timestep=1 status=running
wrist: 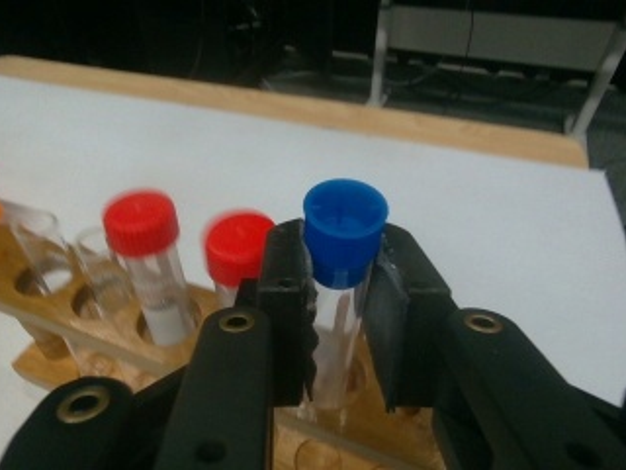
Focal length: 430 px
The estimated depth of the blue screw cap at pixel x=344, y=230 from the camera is 3 inches.
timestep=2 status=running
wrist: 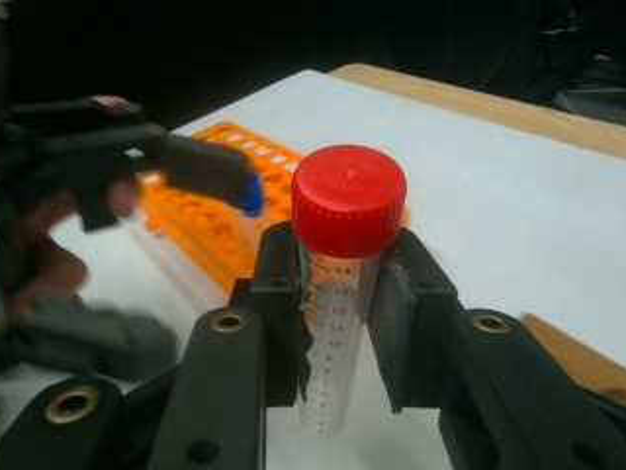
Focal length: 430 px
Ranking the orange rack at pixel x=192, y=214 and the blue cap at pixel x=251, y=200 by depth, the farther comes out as the orange rack.
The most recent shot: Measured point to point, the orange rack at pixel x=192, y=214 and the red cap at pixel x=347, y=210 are 11 inches apart.
